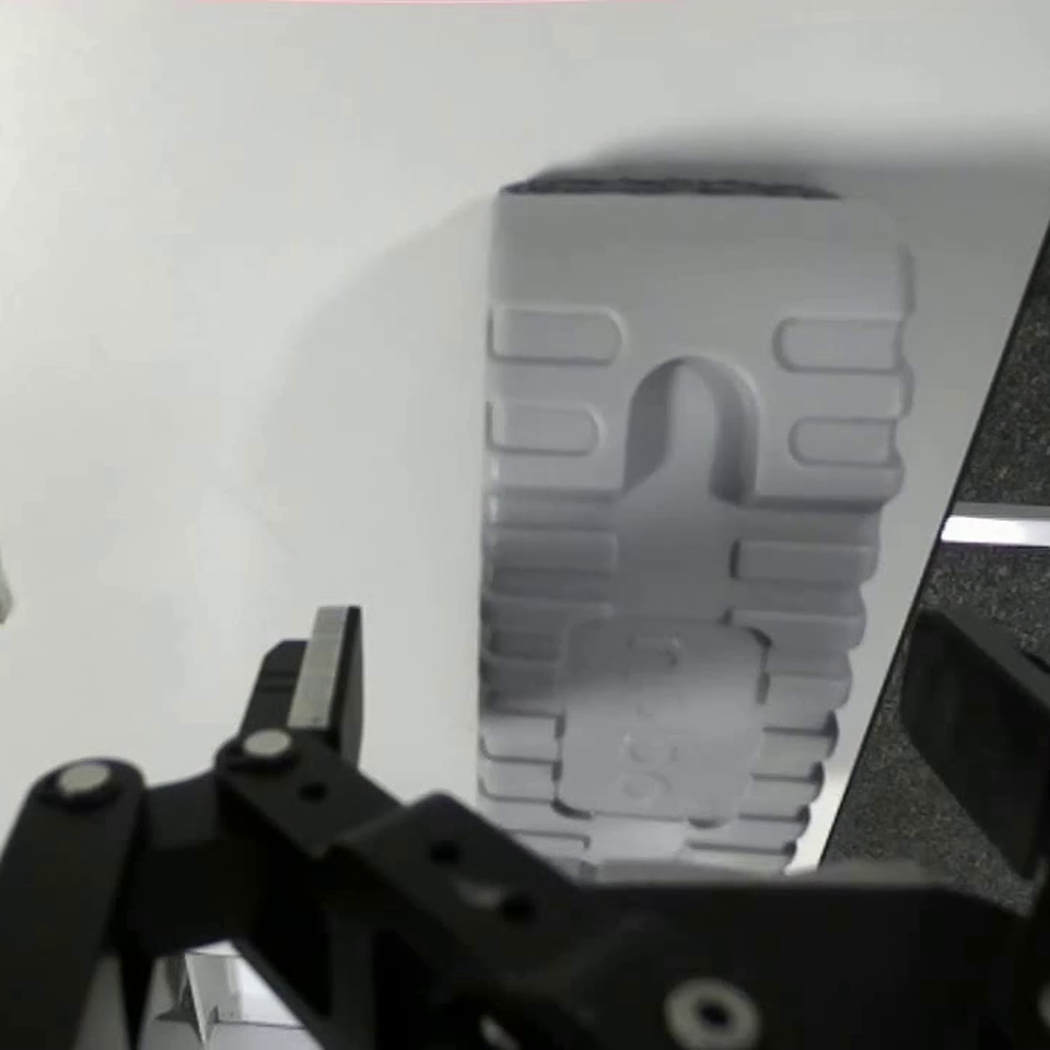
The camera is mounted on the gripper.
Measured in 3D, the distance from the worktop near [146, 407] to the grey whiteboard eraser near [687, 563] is 10.9cm.
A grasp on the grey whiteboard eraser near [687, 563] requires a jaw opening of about 5.2cm.
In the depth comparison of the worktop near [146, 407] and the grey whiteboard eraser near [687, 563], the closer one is the grey whiteboard eraser.
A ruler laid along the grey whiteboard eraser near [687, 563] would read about 10.7cm.
